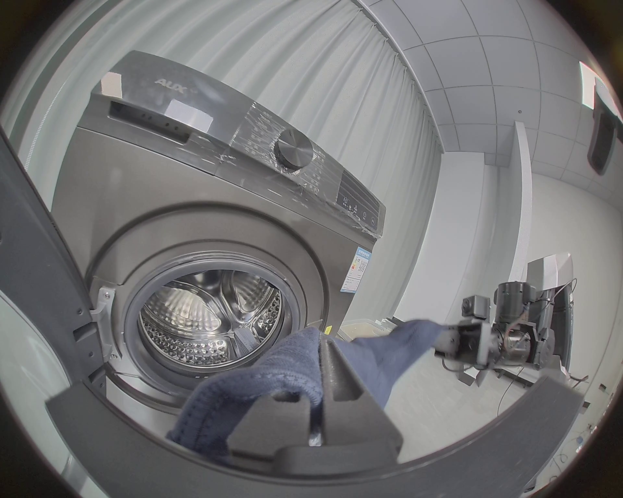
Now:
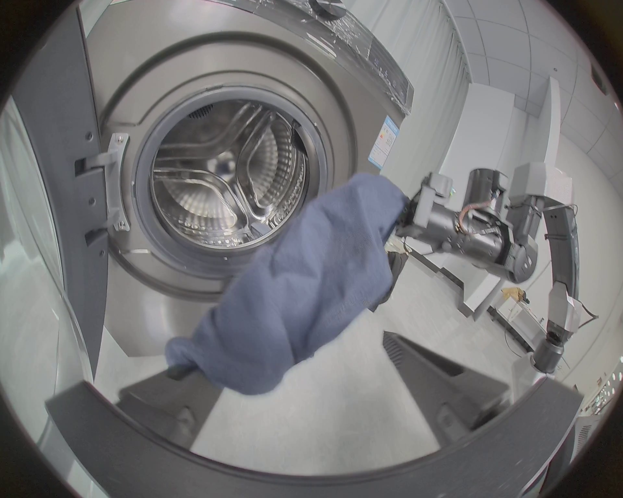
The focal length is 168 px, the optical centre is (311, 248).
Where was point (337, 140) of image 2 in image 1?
[308, 285]
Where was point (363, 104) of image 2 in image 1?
[333, 247]
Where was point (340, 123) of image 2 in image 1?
[310, 270]
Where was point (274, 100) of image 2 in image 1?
[246, 266]
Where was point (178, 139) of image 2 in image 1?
hidden
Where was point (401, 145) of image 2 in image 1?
[383, 230]
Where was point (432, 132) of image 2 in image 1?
[411, 211]
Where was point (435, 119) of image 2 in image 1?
[413, 199]
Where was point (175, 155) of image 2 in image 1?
hidden
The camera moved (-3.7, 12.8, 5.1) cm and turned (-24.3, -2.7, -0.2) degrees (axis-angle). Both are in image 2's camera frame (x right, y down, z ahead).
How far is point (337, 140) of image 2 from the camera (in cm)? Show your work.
In image 1: (308, 285)
Lens distortion: too large to triangulate
Depth ~ 27.2 cm
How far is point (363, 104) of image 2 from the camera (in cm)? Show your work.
In image 1: (333, 247)
Lens distortion: too large to triangulate
Depth ~ 24.0 cm
